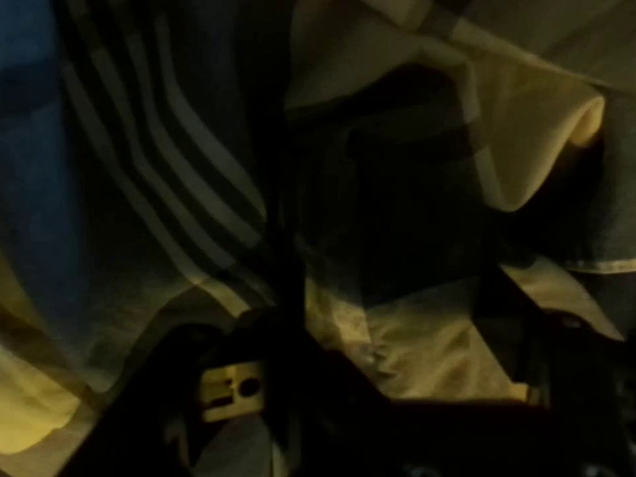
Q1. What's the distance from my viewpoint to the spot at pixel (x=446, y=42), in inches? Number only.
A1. 6.2

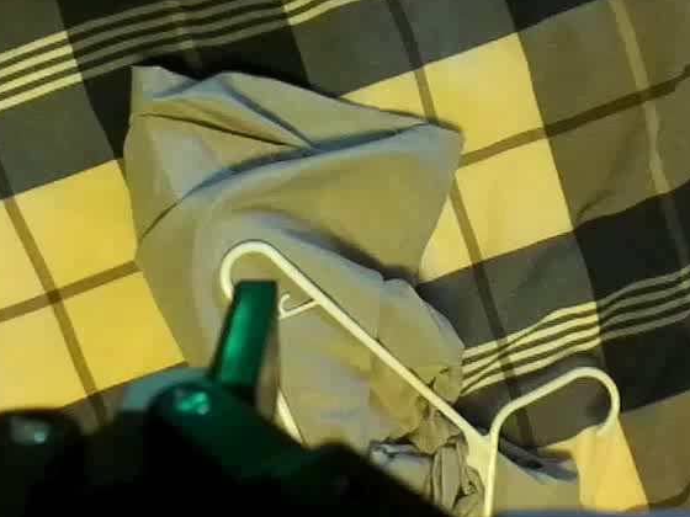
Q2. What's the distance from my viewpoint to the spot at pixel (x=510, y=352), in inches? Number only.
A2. 27.3

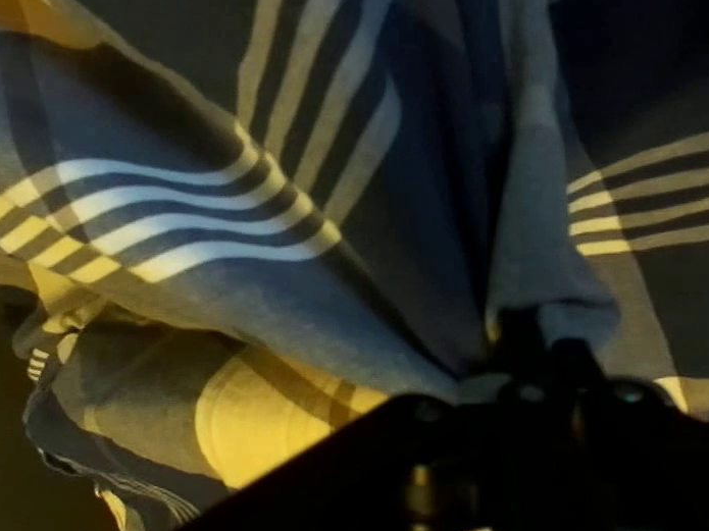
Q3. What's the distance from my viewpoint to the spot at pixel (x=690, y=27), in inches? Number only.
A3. 7.7

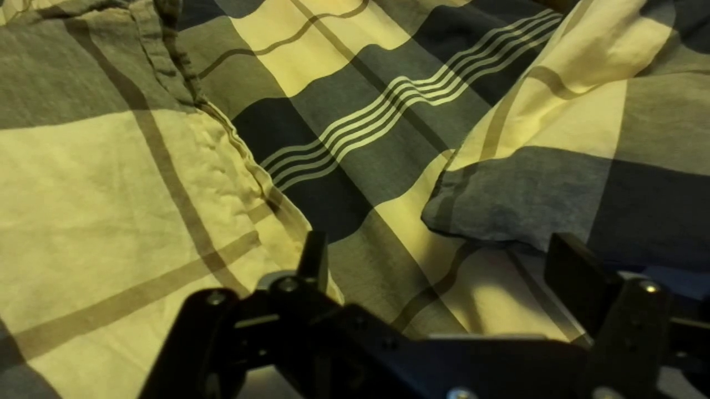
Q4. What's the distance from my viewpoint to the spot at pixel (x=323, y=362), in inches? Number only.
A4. 3.8

